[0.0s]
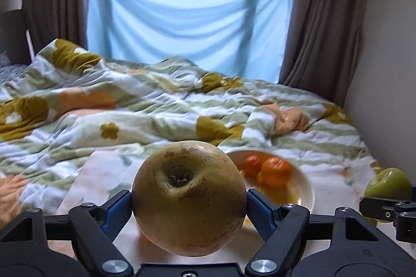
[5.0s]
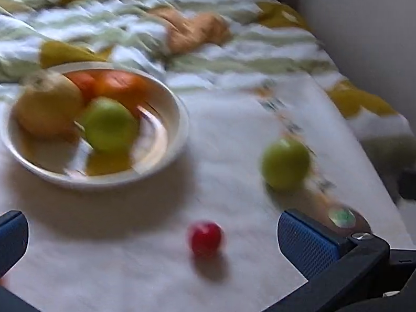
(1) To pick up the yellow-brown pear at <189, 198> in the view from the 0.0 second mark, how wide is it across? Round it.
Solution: About 6 cm
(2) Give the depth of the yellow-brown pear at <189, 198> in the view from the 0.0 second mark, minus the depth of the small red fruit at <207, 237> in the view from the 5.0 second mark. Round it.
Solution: -20 cm
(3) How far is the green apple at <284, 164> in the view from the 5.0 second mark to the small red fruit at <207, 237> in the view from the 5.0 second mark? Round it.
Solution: About 11 cm
